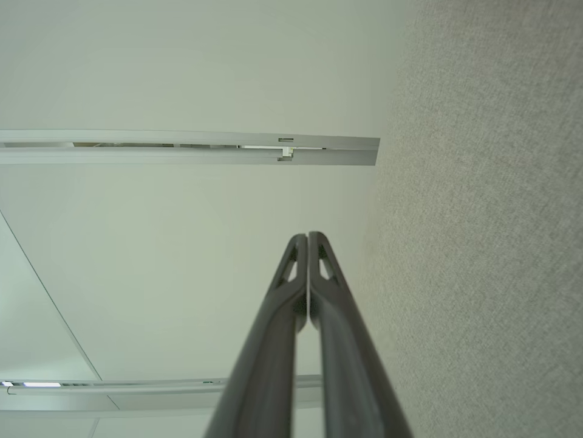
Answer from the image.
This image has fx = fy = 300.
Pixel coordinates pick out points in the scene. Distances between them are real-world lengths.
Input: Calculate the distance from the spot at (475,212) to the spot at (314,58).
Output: They're about 53.5 cm apart.
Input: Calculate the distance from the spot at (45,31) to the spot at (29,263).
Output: They're about 67.7 cm apart.
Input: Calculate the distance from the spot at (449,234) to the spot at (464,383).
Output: They're about 10.4 cm apart.
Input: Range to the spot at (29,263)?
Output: 89.4 cm or so.
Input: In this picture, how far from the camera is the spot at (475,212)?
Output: Roughly 19.1 cm.
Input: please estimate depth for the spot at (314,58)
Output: The depth is 61.0 cm.
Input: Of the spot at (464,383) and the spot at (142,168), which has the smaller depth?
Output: The spot at (464,383), by the look of it.
